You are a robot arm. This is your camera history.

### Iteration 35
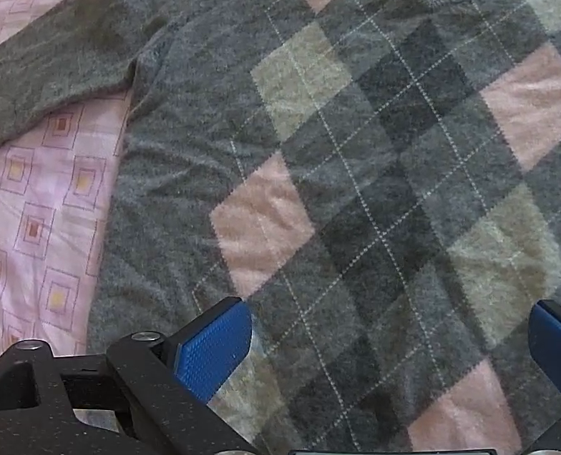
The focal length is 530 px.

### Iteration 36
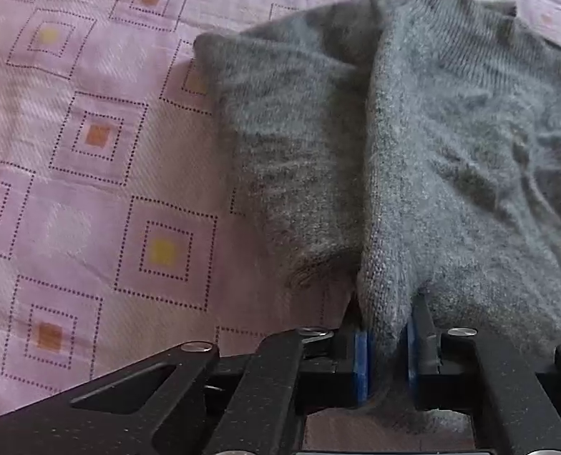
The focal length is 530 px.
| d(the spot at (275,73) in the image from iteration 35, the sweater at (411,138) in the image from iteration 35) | 4.1 inches |
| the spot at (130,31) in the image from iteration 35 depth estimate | 15.6 inches |
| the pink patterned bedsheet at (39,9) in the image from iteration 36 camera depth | 9.5 inches |
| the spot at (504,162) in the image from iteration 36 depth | 7.7 inches |
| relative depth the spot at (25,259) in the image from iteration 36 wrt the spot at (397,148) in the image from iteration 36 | 1.1 inches |
